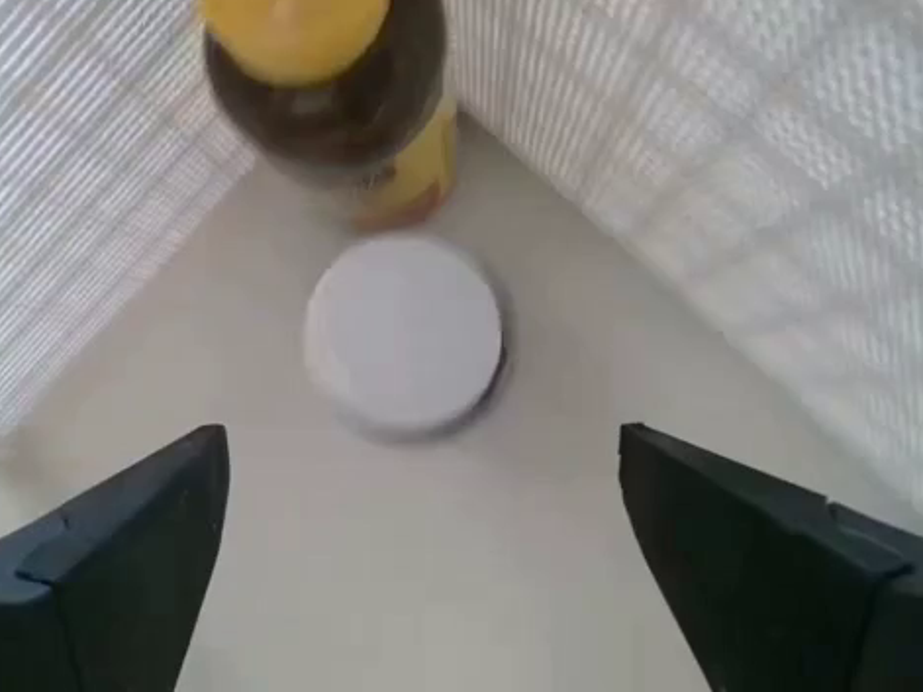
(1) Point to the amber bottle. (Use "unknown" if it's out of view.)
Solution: (330, 83)
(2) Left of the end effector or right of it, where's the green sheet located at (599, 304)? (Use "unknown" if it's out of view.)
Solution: unknown
